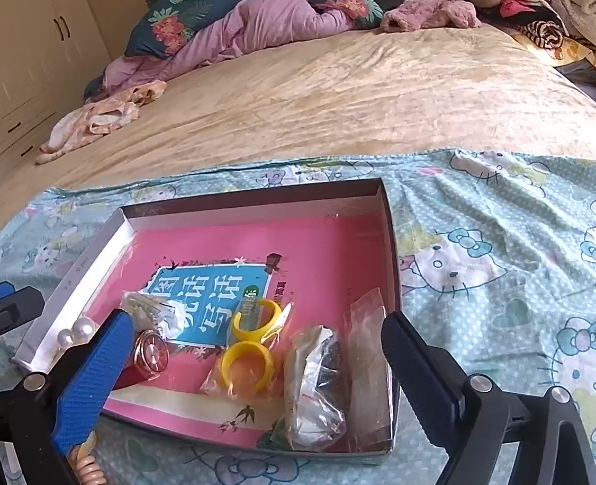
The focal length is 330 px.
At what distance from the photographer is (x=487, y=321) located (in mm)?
195

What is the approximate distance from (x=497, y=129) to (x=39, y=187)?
1017 millimetres

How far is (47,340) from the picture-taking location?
9.15 inches

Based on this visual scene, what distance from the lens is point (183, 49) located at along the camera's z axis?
1199 mm

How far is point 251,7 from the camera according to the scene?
1.127 m

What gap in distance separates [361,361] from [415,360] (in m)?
0.087

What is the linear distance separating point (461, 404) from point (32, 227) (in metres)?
0.671

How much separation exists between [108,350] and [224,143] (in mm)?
471

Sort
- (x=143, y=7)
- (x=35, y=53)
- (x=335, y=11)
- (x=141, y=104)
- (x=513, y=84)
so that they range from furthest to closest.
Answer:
(x=143, y=7), (x=35, y=53), (x=335, y=11), (x=141, y=104), (x=513, y=84)

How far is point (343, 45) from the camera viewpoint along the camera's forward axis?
97.2cm

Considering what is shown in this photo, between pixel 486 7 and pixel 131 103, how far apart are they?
1.615 metres

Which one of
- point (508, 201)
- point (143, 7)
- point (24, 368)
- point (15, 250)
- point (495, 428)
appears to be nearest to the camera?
point (495, 428)

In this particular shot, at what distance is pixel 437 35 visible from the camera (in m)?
0.885

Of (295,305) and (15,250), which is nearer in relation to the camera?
(295,305)

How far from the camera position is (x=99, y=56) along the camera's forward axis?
6.969 ft

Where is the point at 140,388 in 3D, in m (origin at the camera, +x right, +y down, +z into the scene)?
(-0.114, 0.112, 0.206)

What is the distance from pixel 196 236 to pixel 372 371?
0.783 feet

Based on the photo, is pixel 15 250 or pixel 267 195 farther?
pixel 15 250

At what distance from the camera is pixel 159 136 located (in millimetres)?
640

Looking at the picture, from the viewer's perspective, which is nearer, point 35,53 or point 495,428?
point 495,428

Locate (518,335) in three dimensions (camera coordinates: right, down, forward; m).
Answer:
(0.152, 0.064, 0.177)

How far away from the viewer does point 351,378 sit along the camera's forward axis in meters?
0.170

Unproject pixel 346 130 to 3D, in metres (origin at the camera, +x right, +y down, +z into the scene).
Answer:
(0.074, -0.164, 0.458)
